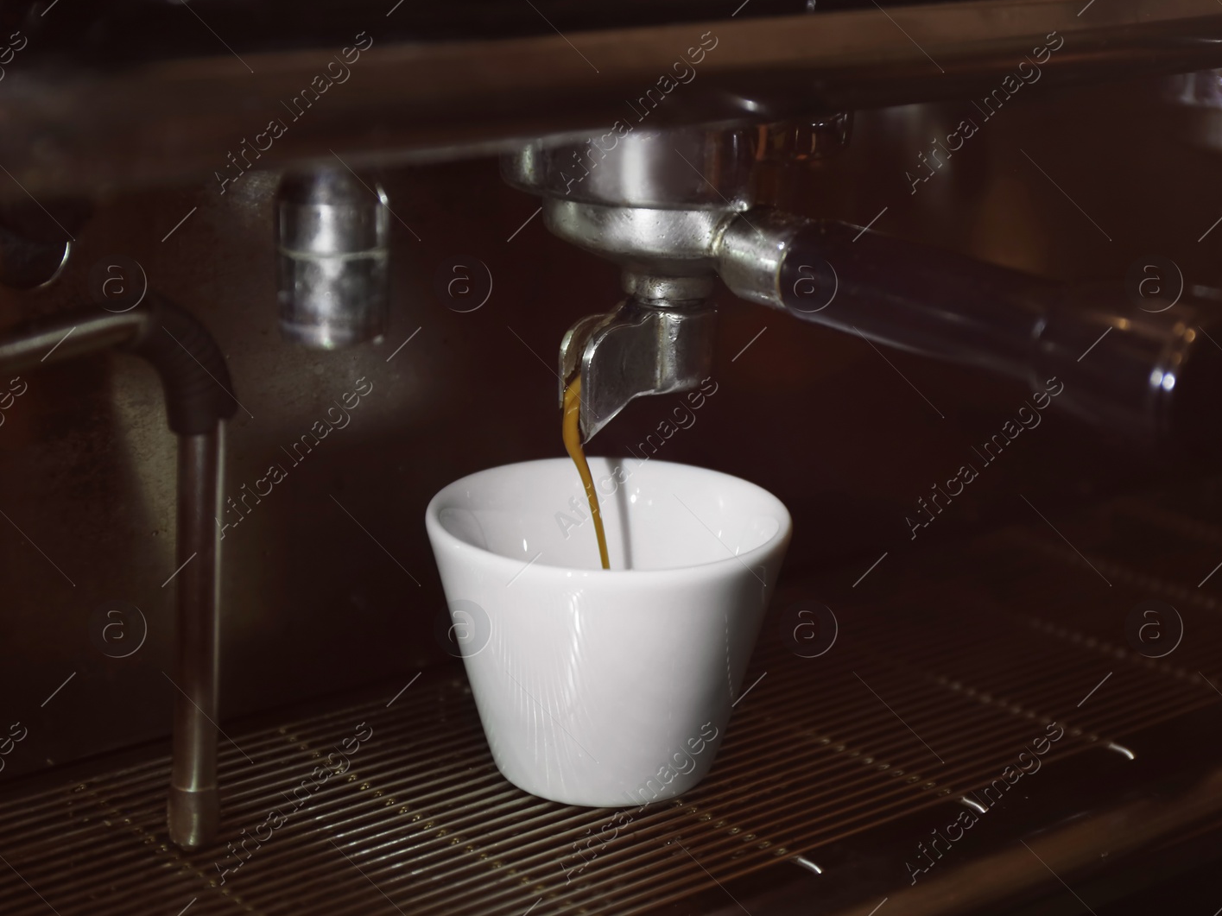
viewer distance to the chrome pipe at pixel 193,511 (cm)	47
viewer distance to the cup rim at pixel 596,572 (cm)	46
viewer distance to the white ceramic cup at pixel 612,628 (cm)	46
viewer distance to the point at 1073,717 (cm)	54
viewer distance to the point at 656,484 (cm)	52
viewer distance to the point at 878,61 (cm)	39
